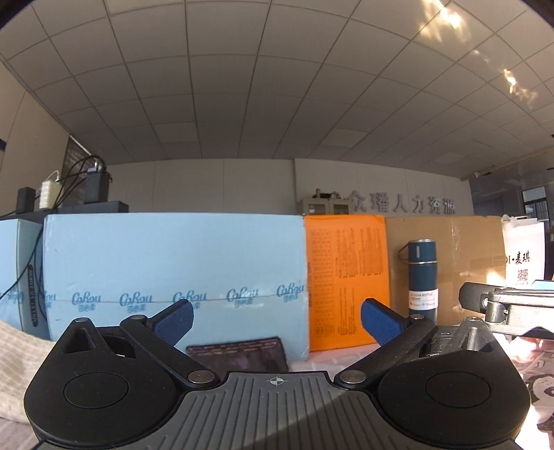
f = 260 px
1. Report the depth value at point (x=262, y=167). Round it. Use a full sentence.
Point (x=262, y=167) appears at a camera distance of 390 cm.
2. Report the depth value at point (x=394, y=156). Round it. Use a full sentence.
Point (x=394, y=156) appears at a camera distance of 356 cm.
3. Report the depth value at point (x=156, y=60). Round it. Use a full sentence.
Point (x=156, y=60) appears at a camera distance of 166 cm.
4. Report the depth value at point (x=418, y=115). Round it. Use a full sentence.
Point (x=418, y=115) appears at a camera distance of 254 cm.
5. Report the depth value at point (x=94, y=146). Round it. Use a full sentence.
Point (x=94, y=146) appears at a camera distance of 271 cm.
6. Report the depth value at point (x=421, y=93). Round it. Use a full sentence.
Point (x=421, y=93) appears at a camera distance of 215 cm.
